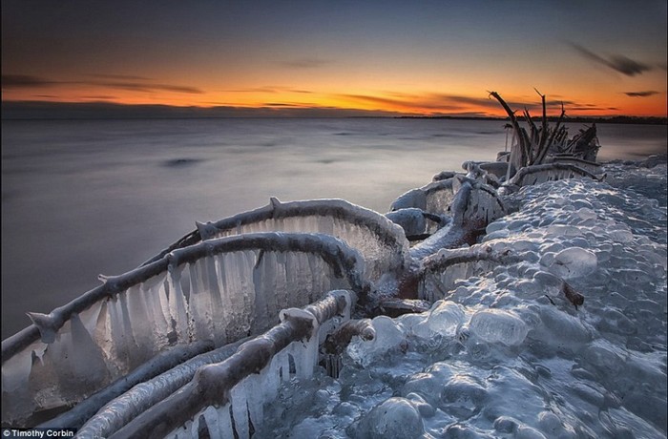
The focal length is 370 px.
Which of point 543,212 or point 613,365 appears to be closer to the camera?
point 613,365

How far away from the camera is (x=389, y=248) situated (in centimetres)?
339

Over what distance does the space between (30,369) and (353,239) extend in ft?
8.06

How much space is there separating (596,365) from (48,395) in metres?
3.22

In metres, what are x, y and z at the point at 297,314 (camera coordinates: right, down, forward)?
(-0.19, 0.49, 1.88)

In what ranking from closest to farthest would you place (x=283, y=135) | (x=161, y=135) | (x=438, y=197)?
(x=438, y=197)
(x=161, y=135)
(x=283, y=135)

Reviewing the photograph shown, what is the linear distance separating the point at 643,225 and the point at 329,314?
4.74 metres

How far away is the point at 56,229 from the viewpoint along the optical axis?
9.00 meters

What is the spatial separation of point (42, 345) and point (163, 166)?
19014 mm

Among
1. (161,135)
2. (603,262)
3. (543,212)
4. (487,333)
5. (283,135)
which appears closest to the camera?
(487,333)

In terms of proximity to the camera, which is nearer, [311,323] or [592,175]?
[311,323]

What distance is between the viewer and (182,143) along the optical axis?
29.7 m

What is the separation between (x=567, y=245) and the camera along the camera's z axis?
3660 millimetres

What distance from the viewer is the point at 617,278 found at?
124 inches

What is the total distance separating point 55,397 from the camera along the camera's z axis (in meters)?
2.13

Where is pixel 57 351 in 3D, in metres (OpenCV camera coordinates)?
(-1.59, 0.76, 2.11)

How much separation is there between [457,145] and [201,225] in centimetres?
3640

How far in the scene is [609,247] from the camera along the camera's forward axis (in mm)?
3633

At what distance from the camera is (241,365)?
154cm

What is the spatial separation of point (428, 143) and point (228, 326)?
128 feet

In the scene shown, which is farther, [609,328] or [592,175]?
[592,175]

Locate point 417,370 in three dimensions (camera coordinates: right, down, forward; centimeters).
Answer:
(47, 85, 207)

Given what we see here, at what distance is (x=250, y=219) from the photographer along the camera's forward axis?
3.38m
